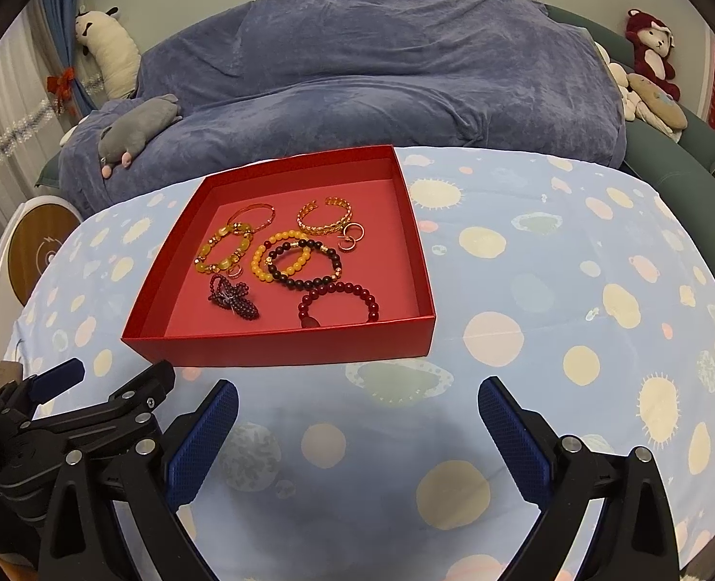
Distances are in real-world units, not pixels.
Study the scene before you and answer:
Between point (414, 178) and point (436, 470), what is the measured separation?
32.0cm

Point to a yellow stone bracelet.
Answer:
[222,252]

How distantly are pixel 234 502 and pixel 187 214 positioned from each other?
0.293m

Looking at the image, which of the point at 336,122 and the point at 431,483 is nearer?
the point at 431,483

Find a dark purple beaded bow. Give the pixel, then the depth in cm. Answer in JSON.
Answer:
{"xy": [231, 296], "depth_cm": 23.9}

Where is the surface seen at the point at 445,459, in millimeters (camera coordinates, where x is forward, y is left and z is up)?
(158, -55, -105)

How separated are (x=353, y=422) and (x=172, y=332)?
7.52 inches

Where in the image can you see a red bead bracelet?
[339,301]

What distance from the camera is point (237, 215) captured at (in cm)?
34.6

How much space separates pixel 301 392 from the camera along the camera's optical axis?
19.9cm

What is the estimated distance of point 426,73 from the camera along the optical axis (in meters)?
0.892

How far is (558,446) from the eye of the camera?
0.059 m

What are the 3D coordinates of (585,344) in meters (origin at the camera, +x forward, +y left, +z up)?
(0.188, -0.186, -0.042)

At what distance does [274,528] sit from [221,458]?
0.063 meters

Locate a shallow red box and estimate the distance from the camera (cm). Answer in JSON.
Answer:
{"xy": [285, 348], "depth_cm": 18.8}

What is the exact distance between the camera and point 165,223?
37.6 centimetres

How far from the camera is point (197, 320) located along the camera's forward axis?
24.9 centimetres

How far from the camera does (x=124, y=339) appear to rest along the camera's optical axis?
7.24 inches

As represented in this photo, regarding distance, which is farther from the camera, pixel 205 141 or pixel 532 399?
pixel 205 141

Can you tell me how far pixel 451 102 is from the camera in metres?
0.725

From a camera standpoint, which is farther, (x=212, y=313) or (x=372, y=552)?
(x=212, y=313)

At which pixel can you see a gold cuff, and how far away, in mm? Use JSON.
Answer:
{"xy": [325, 214], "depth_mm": 321}
